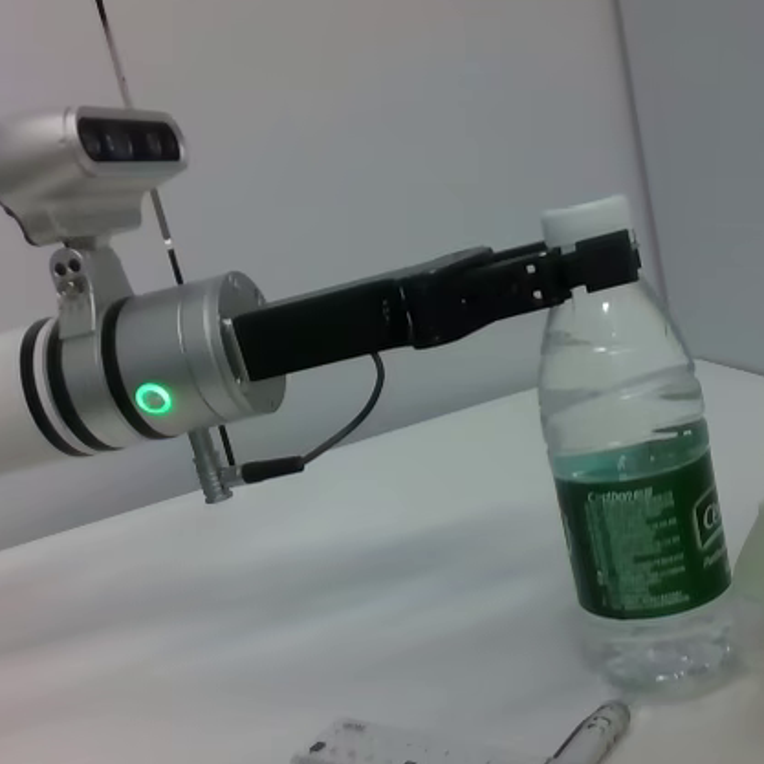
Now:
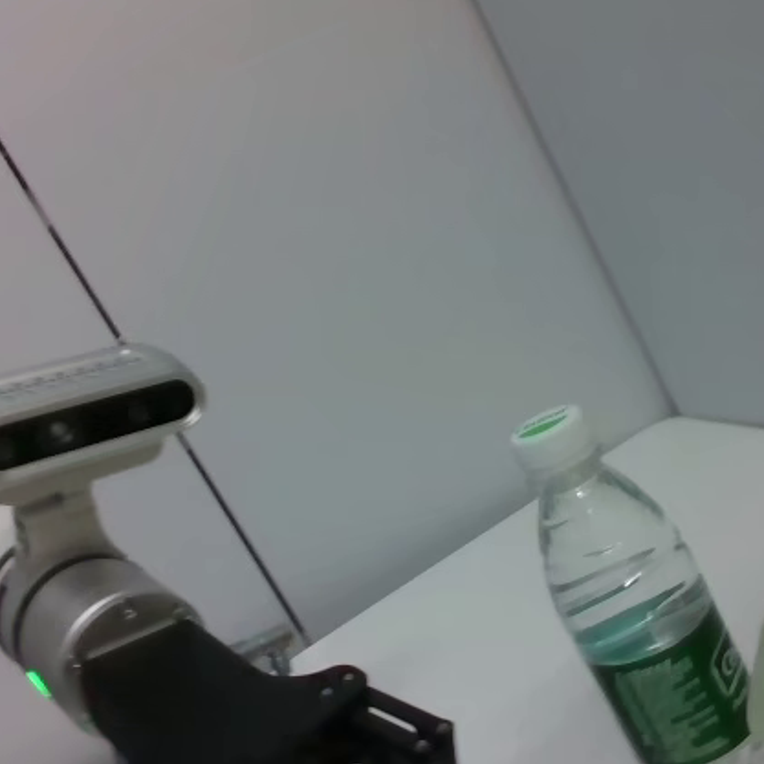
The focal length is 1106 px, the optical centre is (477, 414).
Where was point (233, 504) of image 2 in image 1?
hidden
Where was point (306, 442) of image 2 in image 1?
[285, 255]
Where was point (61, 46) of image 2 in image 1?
out of view
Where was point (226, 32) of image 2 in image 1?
out of view
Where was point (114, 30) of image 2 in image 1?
out of view
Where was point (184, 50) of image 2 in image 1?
out of view
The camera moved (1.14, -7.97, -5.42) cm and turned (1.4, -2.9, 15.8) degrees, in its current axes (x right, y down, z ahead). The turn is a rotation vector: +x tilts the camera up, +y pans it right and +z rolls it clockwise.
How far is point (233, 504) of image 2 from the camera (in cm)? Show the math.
Same point in image 1: hidden, so can't triangulate
Depth by eye ≈ 84.4 cm
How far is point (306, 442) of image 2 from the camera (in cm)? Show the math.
Same point in image 1: (285, 255)
Lens distortion: small
Without the rotation = (285, 255) rotated by (-1.4, 2.9, -15.8) degrees = (310, 333)
Disparity in y = 333 - 442 = -109 px
Pixels from centre = 333 - 414 = -81 px
Depth = (focal length · move down - pixels from centre · move ahead) / disparity = (1106 · (-7.97) - (-81) · (-5.42)) / (-109) = (-8814.82 - 439.02) / (-109) = -9253.84 / (-109) = 84.9 cm
